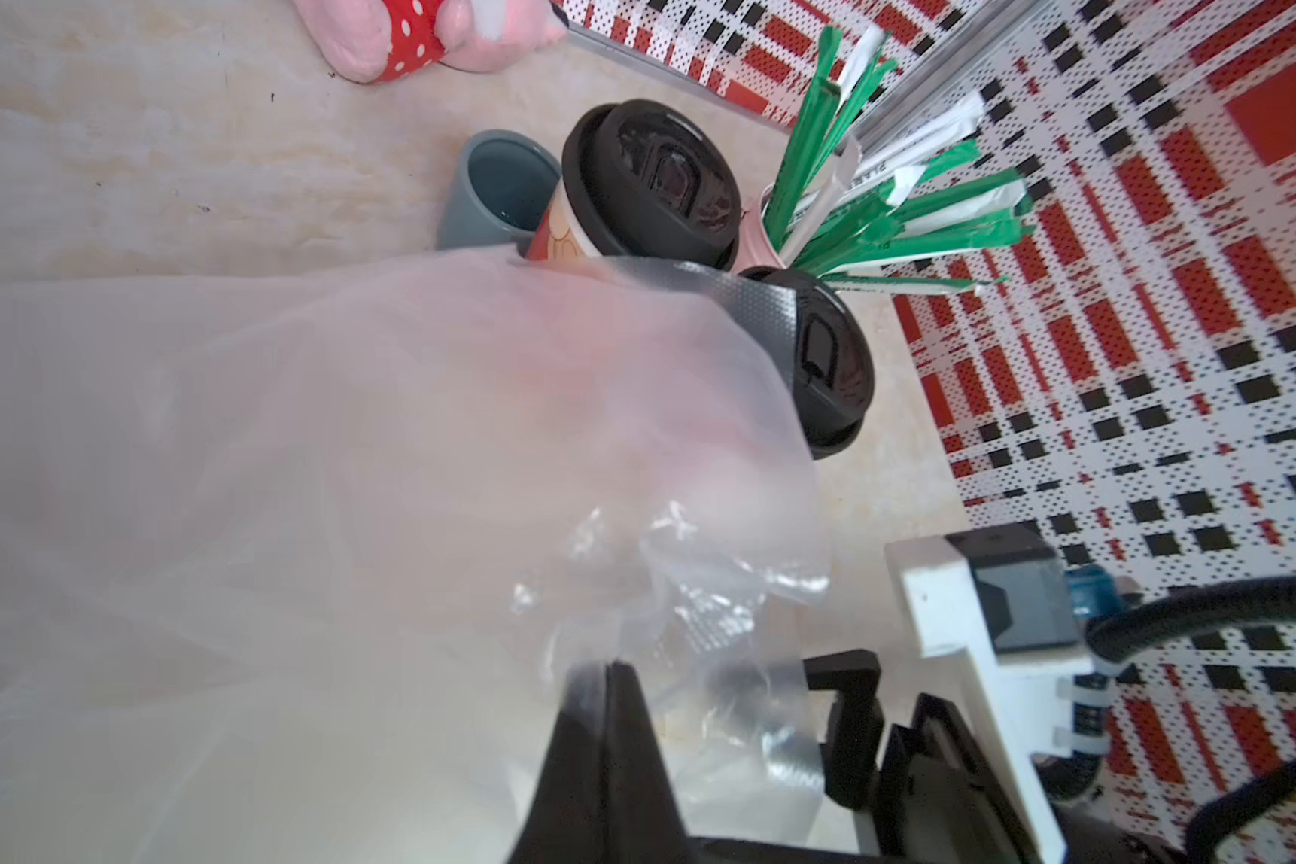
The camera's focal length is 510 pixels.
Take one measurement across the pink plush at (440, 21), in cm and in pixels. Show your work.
Physical span ≈ 18.7 cm
Opposite edges: (304, 21), (560, 21)
Apparent span = 560 - 304 = 256 px
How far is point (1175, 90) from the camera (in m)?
0.478
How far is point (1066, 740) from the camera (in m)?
0.157
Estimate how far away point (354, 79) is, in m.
0.350
